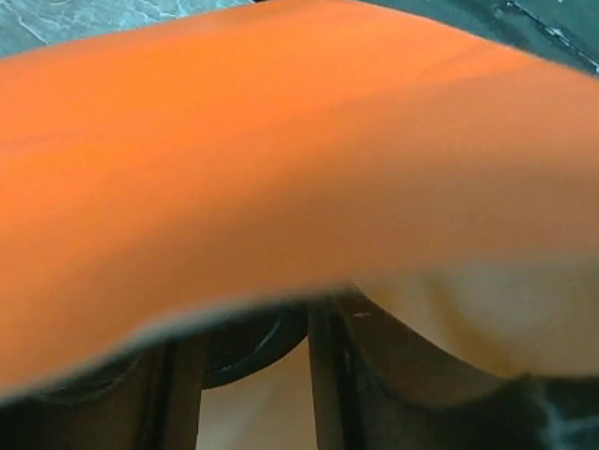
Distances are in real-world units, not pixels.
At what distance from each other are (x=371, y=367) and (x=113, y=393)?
3.4 cm

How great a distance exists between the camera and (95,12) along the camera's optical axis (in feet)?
0.88

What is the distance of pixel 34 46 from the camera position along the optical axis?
272mm

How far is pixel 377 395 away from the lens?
6.5 cm

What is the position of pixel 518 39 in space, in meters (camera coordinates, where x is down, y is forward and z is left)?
(-0.089, 0.277, -0.104)

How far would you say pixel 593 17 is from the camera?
27.4 centimetres

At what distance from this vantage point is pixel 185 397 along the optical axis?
0.10m

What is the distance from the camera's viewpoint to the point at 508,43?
0.28 metres

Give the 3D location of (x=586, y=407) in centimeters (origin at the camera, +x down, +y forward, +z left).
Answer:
(1.0, 3.4, -1.6)

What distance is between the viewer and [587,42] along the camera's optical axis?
0.28m

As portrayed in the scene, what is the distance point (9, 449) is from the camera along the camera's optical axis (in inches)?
1.61

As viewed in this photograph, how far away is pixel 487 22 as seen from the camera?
27.4 cm

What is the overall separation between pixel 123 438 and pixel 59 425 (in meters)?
0.01

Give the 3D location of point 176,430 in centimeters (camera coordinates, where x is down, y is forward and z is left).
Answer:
(3.3, 9.5, 2.0)
